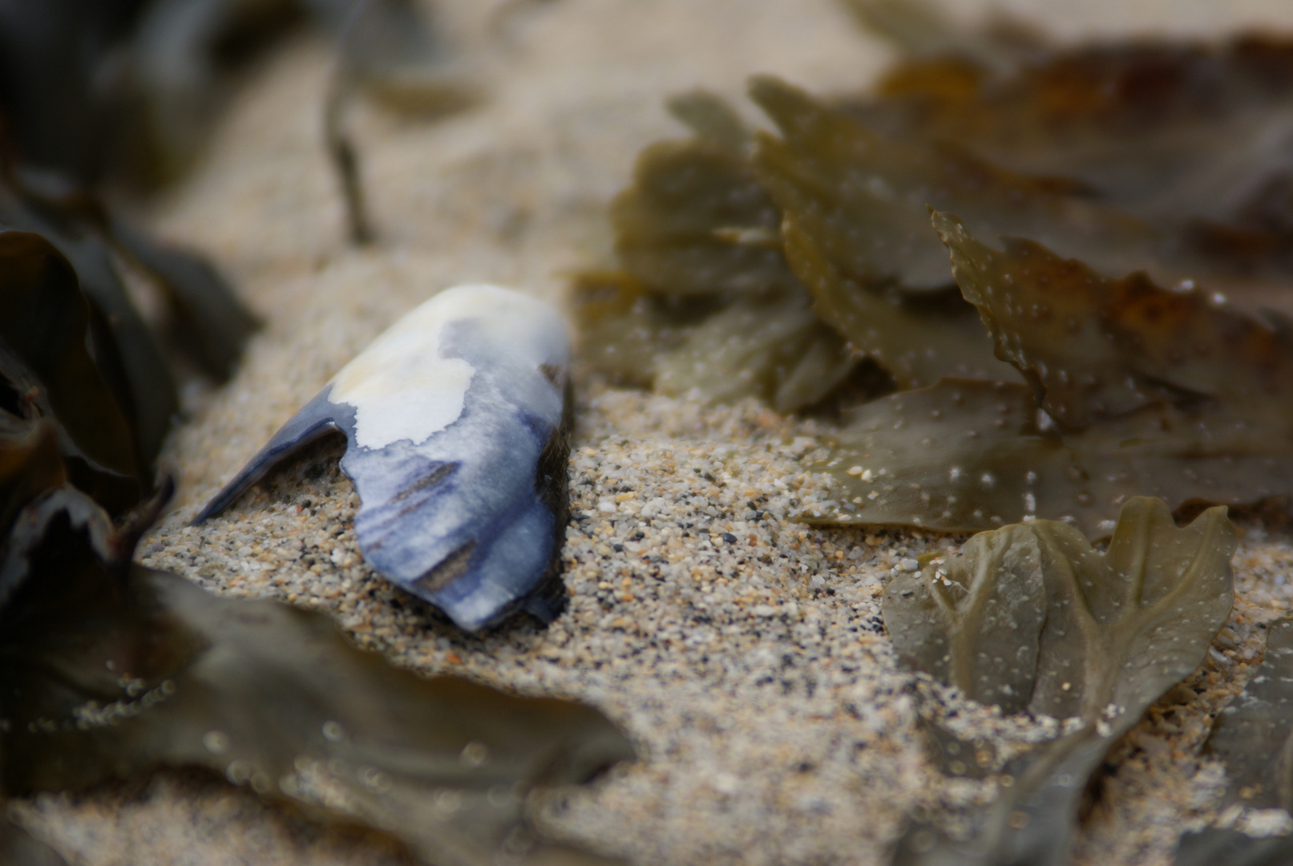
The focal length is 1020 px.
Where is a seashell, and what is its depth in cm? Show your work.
Position in the image: (453, 451)
Endpoints: (442, 293), (466, 629)
Apparent size = sqrt((466 - 442)^2 + (629 - 293)^2) = 337 px
Actual size ≈ 3.5 cm
Distance = focal length * actual size / apparent size = 1020 * 3.5 / 337 = 10.6 cm
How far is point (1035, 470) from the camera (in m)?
0.118
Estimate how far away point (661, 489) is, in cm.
11.5
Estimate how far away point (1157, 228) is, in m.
0.150
